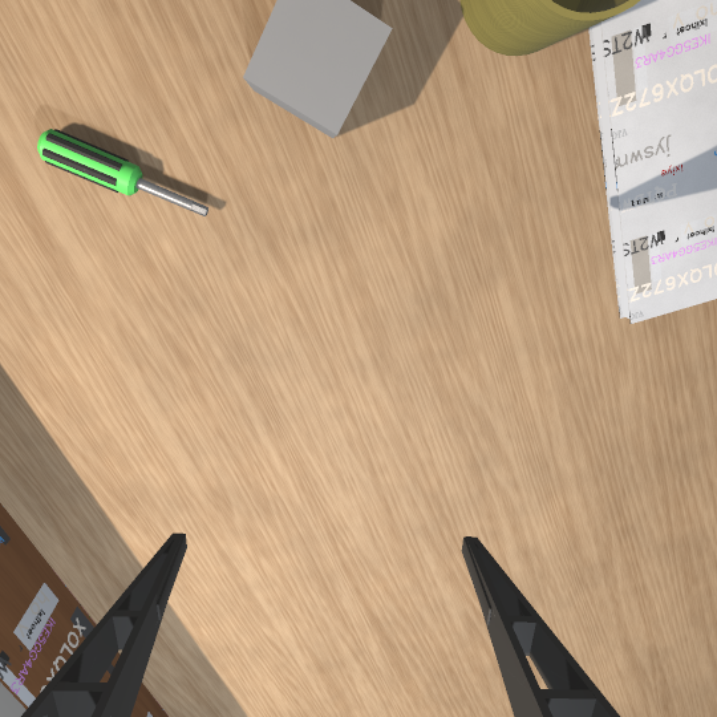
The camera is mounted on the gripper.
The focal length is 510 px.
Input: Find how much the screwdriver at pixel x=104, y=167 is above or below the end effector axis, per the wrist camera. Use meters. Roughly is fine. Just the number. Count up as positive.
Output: +0.10
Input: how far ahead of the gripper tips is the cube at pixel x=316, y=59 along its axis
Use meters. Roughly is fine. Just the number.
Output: 0.18
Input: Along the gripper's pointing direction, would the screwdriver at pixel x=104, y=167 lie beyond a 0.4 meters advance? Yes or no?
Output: no
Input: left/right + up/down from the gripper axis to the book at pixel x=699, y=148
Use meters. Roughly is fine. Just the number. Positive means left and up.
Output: -0.23, +0.11
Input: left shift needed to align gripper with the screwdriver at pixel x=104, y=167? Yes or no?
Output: yes
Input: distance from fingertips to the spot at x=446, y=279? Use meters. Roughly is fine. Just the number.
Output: 0.26
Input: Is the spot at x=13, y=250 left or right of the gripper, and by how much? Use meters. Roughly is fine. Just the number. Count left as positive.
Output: +0.21
